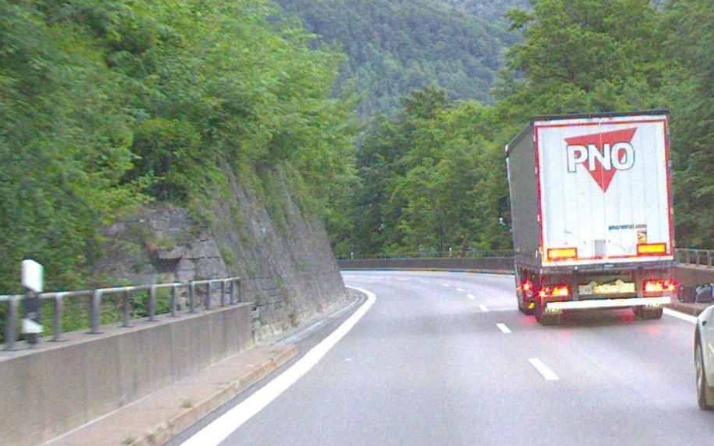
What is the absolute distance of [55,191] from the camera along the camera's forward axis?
116ft

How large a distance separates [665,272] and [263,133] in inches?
487

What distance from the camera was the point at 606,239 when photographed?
4879 cm

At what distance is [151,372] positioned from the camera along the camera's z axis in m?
25.5

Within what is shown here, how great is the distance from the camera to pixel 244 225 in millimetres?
50910

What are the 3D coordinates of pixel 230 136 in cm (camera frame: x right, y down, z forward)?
(-239, -162, 5060)

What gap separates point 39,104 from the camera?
37775mm

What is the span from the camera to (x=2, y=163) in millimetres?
35509

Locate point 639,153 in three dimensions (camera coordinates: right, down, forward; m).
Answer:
(5.20, -1.27, 48.79)

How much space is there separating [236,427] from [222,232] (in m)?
25.4

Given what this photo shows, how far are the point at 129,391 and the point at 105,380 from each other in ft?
5.24

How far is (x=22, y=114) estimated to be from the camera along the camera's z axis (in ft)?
126

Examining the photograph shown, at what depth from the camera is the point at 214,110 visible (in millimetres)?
50340

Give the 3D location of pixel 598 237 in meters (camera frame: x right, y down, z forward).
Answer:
(4.44, 0.25, 48.81)

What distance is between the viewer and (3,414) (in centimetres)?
1725
